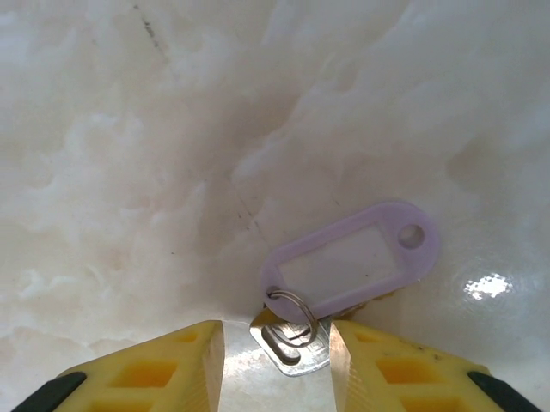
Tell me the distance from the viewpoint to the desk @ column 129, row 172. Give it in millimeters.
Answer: The camera is 99 millimeters from the desk @ column 129, row 172.
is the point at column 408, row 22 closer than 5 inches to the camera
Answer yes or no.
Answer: Yes
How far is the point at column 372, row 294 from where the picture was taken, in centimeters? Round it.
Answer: About 9 centimeters from the camera.
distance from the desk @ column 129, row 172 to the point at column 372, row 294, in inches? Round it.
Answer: The distance is about 3 inches.
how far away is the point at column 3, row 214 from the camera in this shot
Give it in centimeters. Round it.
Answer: Close to 11 centimeters.
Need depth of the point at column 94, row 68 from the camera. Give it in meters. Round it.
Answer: The depth is 0.09 meters.
